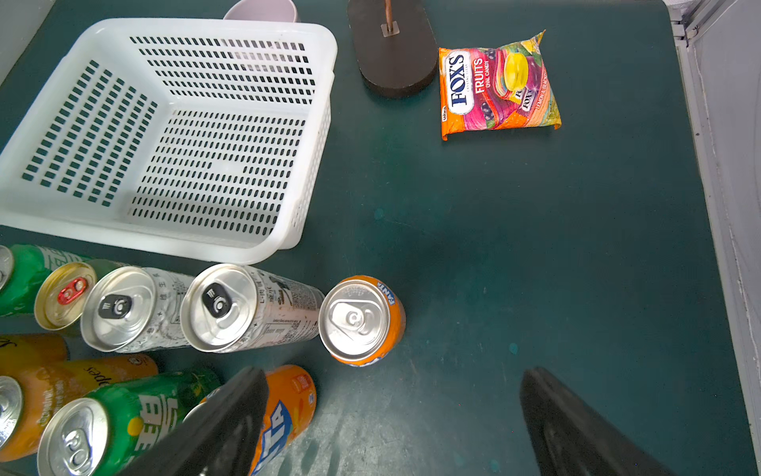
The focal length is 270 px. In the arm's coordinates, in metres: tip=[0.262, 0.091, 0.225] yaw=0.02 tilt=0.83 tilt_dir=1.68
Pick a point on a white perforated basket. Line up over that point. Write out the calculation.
White perforated basket: at (165, 243)
Going straight down, the gripper lands at: (406, 356)
Error right in the picture ≈ -0.221 m
Error up in the picture ≈ 0.091 m
Picture right, in the arm's axes = (cos(yaw), sin(yaw)) = (cos(0.02), sin(0.02)) = (1.000, 0.020)
Picture up, in the arm's axes = (-sin(yaw), cos(yaw)) = (-0.020, 1.000)
Move = error right * picture right + error up * picture up = -0.221 * (1.000, 0.020) + 0.091 * (-0.020, 1.000) = (-0.223, 0.087) m
New position = tip + move = (0.262, 0.091) + (-0.223, 0.087) = (0.039, 0.178) m
Distance to move = sqrt((-0.223)^2 + 0.087^2) = 0.239 m
Lined up before moving (within 0.02 m)? 0.239 >= 0.02, so no
